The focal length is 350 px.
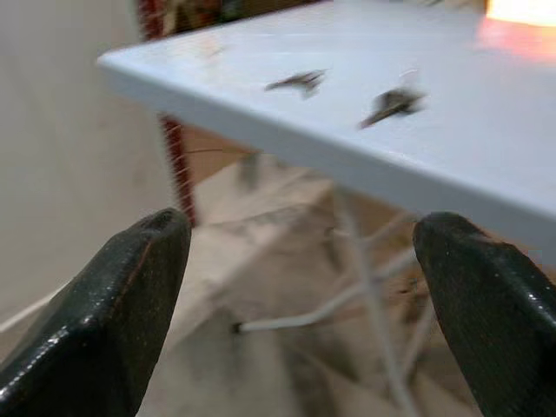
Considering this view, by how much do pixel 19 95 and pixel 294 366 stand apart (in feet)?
2.939

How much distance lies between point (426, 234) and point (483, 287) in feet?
0.090

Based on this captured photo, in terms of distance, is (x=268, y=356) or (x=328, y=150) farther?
(x=268, y=356)

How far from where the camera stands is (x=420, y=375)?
872 millimetres

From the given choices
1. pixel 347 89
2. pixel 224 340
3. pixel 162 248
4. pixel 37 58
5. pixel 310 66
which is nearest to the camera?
pixel 162 248

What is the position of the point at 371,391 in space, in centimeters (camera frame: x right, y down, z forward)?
(22.5, 44.7, 83.7)

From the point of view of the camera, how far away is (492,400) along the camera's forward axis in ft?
0.228

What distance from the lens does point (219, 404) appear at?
82.4cm

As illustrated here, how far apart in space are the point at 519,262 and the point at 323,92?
0.340 metres

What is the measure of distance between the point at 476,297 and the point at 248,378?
89.8cm

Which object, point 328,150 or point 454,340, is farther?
point 328,150

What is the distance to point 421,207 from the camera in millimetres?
285

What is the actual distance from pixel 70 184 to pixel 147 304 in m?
0.963

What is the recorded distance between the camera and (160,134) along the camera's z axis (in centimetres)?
104.6

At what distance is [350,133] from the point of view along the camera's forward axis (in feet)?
1.016

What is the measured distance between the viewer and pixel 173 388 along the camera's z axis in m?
0.851

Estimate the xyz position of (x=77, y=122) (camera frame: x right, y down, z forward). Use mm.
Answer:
(-489, -203, 858)

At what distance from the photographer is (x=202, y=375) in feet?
2.859

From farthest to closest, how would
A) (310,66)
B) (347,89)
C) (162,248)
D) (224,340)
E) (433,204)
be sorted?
(224,340), (310,66), (347,89), (433,204), (162,248)

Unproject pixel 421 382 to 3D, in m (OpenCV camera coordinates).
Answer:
(0.355, 0.437, 0.858)

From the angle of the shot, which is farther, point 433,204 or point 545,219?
point 433,204

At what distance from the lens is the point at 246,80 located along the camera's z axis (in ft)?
1.363

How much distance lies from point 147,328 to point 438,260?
71 millimetres
